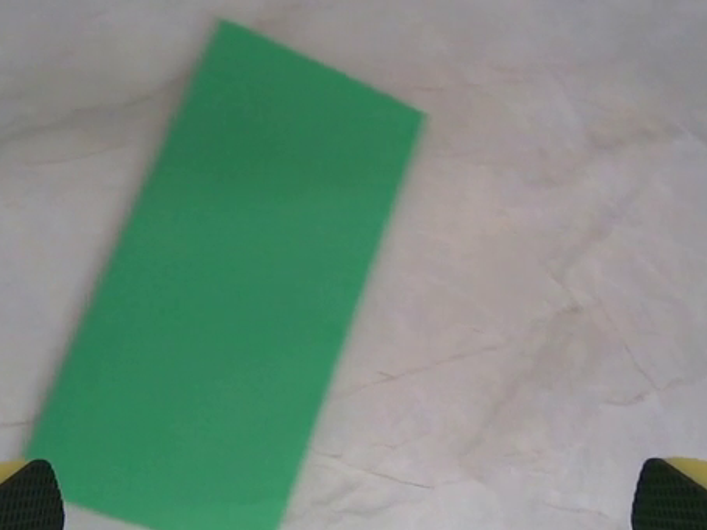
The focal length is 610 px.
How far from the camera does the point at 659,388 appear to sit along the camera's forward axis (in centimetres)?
29.9

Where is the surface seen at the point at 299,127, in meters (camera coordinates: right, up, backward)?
(-0.023, 0.059, -0.260)

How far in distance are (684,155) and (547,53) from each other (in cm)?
9.0

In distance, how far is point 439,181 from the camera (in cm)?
27.6

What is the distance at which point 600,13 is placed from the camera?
1.007 feet

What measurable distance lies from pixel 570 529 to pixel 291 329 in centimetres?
15.9

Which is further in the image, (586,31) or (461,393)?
(586,31)

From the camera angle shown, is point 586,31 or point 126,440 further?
point 586,31

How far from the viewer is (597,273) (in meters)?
0.295

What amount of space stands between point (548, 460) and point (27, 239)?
0.788 feet

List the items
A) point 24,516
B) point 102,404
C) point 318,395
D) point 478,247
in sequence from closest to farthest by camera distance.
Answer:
point 24,516 → point 102,404 → point 318,395 → point 478,247

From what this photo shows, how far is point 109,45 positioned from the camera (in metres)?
0.241

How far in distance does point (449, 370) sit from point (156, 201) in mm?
143

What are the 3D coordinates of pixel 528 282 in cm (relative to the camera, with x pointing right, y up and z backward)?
(8.1, -0.8, -28.4)

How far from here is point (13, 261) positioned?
0.226 metres

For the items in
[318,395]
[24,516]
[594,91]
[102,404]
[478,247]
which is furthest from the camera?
[594,91]

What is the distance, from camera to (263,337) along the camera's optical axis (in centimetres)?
24.9

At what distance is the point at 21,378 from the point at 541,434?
0.720 ft

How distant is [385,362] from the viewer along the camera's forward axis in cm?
26.2

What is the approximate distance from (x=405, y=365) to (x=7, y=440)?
0.517 ft

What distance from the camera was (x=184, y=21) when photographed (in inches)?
9.84

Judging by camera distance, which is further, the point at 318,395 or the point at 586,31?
the point at 586,31

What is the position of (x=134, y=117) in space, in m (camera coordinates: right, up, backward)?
(-0.088, 0.059, -0.242)
